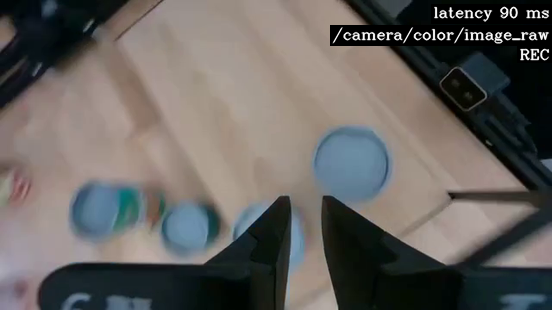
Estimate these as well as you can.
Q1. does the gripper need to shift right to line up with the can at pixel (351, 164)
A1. yes

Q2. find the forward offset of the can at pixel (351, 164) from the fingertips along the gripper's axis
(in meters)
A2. roughly 0.125 meters

